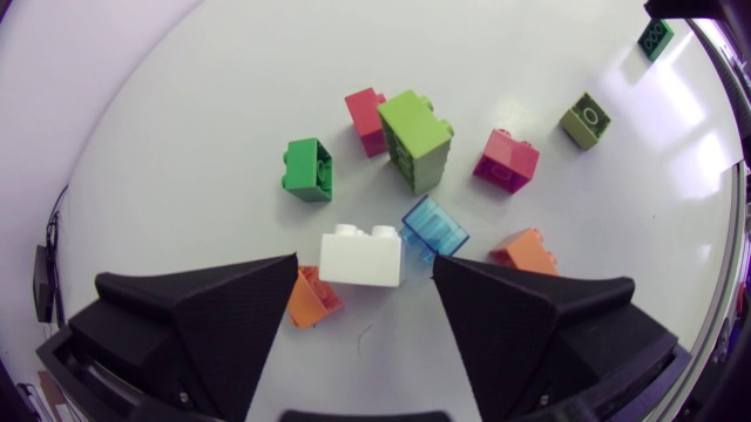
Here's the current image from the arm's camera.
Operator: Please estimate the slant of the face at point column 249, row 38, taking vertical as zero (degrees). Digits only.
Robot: 90
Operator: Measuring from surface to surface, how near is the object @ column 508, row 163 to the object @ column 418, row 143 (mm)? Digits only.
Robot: 23
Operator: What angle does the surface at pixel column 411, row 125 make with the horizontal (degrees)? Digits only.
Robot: 1
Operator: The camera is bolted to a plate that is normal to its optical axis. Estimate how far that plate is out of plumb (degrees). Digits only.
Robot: 76
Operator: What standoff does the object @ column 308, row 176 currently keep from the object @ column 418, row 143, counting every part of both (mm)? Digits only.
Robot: 40
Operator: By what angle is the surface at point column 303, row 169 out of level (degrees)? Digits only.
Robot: 1
